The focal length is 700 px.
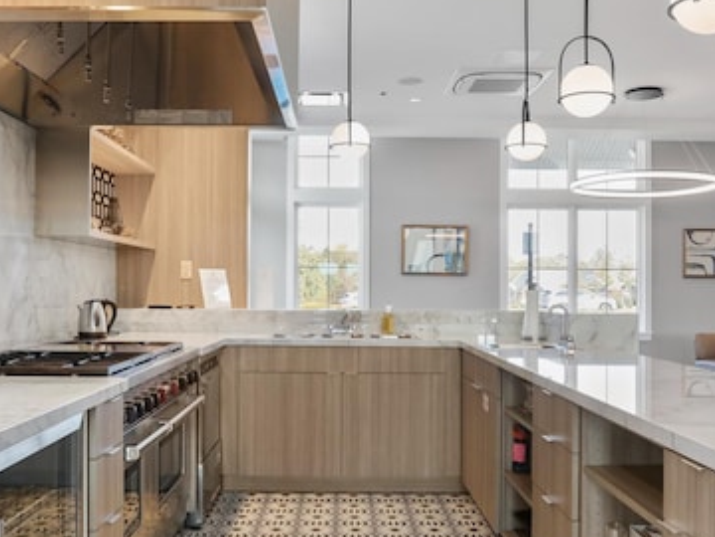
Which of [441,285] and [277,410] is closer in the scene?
[277,410]

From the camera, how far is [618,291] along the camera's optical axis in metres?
9.44

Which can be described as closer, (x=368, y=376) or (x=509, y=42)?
(x=368, y=376)

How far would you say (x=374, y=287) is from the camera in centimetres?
899

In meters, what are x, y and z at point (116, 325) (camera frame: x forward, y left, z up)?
(4.29, 1.50, -0.35)

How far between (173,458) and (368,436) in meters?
1.35

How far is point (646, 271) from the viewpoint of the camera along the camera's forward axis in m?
9.34

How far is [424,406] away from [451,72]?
3569 mm

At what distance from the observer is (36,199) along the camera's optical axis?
10.5ft

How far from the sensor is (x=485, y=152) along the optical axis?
29.8 feet

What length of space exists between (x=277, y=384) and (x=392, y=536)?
110cm

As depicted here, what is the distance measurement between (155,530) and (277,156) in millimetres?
6873

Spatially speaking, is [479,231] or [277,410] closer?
[277,410]

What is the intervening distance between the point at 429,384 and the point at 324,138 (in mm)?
5627

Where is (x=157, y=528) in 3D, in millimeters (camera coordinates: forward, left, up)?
(2642, 768, -998)

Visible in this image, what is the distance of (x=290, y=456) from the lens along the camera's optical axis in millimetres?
3921

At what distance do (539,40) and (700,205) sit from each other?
502 cm

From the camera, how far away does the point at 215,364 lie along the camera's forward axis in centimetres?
377

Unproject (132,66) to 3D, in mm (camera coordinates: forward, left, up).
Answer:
(2572, 830, 740)

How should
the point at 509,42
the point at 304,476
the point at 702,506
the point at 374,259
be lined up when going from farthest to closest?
1. the point at 374,259
2. the point at 509,42
3. the point at 304,476
4. the point at 702,506

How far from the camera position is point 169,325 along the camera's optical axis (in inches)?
172

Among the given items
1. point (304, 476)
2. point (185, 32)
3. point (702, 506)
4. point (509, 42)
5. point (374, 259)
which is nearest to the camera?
point (702, 506)

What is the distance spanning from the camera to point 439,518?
3.50 m
